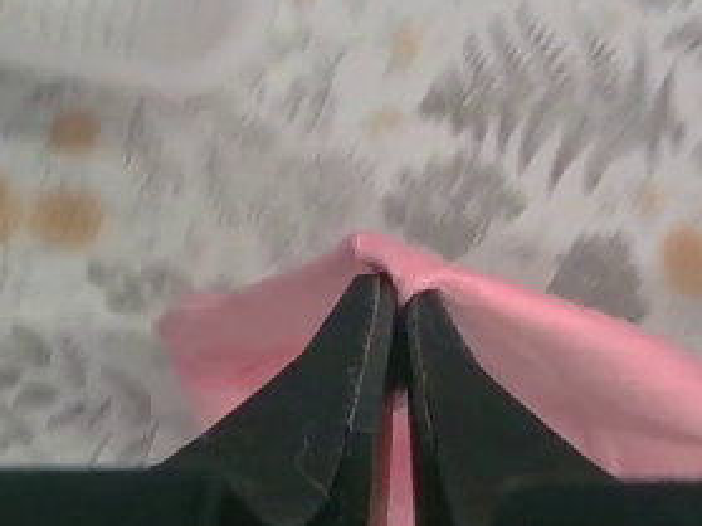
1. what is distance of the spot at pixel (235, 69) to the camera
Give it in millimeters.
356mm
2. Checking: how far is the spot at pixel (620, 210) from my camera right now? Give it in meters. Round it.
0.51m
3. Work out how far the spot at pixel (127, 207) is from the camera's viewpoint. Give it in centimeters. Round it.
44cm
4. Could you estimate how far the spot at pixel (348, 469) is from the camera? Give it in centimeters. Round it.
8cm
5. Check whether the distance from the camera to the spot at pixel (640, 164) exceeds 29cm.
yes
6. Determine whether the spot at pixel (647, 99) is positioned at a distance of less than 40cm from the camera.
no
